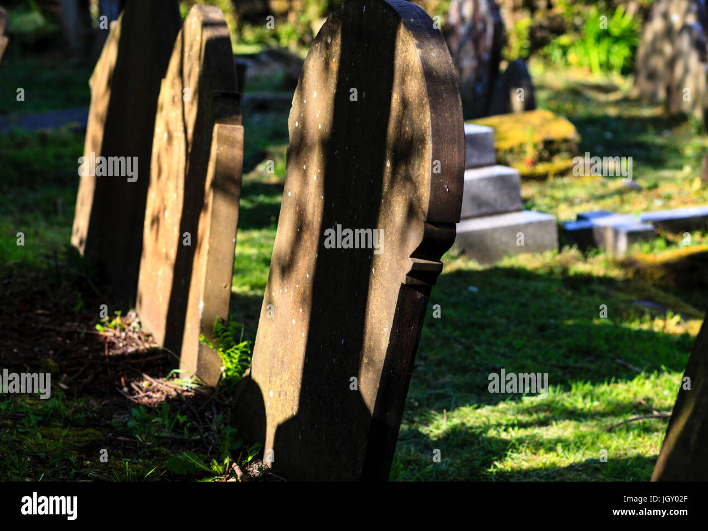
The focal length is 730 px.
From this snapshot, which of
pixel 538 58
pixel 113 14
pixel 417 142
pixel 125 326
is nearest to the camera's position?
pixel 417 142

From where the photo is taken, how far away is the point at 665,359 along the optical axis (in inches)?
181

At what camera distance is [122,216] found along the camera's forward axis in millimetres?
4887

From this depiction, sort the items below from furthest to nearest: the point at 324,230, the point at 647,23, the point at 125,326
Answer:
the point at 647,23, the point at 125,326, the point at 324,230

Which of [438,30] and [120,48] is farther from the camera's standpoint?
[120,48]

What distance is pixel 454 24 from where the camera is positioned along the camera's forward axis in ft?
36.6

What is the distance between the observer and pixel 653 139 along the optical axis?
10623mm

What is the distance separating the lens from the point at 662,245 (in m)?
6.47

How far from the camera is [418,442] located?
11.9ft

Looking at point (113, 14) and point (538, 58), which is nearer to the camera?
point (113, 14)

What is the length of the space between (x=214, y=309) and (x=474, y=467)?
1.43 meters

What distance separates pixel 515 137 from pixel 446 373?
14.9ft

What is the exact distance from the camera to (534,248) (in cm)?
665

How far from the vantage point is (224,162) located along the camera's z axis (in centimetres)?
344

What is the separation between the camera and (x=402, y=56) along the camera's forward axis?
7.56 feet

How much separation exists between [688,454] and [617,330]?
3.47 m

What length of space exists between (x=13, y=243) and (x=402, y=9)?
4428 millimetres

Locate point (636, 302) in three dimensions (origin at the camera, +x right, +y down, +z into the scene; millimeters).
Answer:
(2166, 287, 5593)

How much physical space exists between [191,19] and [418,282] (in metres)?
2.37

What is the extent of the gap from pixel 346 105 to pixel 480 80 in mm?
8619

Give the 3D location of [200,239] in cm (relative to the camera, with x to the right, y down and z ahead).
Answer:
(-75, -13, 357)

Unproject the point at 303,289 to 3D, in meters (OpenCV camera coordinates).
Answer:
(-0.20, 0.09, 2.84)

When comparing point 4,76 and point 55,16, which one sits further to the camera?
point 55,16
